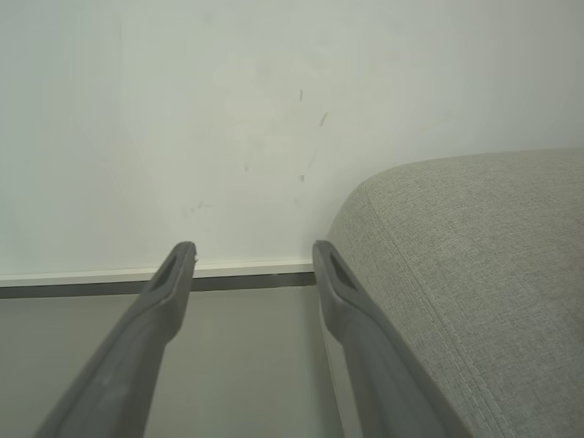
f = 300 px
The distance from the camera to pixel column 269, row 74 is 411 mm.
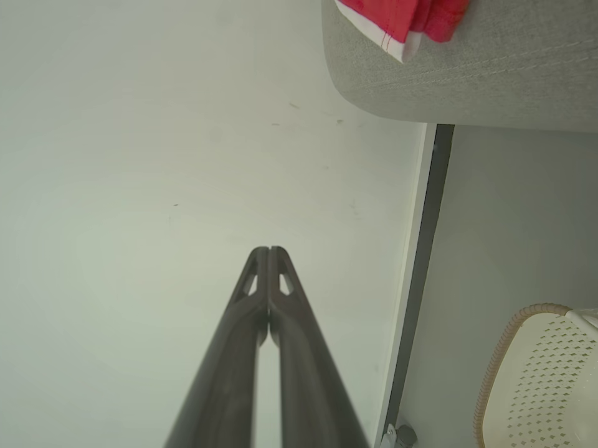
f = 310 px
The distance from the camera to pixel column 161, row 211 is 615 mm.
